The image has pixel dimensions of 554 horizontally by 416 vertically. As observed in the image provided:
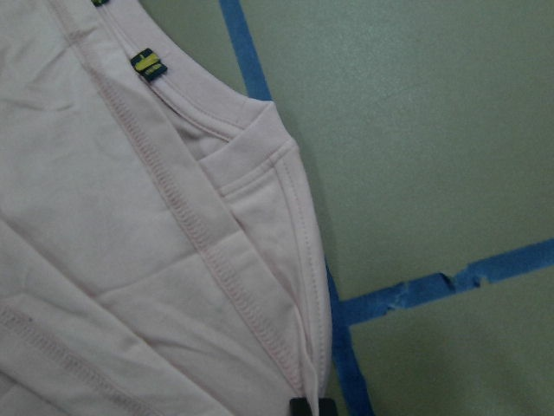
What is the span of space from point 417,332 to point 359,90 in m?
0.107

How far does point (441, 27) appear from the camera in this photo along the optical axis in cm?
18.8

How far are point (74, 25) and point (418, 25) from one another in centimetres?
17.1

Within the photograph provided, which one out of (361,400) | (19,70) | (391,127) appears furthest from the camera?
(19,70)

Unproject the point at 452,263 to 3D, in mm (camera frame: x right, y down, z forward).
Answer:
(70, 23, 161)

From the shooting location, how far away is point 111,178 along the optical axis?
0.591ft

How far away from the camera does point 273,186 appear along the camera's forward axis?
173 mm

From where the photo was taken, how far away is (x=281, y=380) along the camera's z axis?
15.5 cm

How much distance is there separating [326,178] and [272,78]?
5.6 centimetres

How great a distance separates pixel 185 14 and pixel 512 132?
0.537 feet

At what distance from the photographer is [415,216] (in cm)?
16.8

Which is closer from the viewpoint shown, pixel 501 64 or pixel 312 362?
pixel 312 362

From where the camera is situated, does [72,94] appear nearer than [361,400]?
No

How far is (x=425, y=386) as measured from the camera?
15.1cm

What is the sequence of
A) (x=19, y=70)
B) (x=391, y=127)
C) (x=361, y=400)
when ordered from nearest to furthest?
(x=361, y=400) → (x=391, y=127) → (x=19, y=70)

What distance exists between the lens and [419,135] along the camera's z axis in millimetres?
176

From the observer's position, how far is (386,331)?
0.157m

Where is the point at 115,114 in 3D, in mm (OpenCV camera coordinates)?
(-76, -43, 187)

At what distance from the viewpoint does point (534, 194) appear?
0.543ft

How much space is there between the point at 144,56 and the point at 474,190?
0.163 metres

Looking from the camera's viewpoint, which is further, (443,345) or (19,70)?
(19,70)

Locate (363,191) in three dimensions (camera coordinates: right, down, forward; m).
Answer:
(0.037, -0.007, 0.172)

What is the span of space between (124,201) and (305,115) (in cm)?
9.0
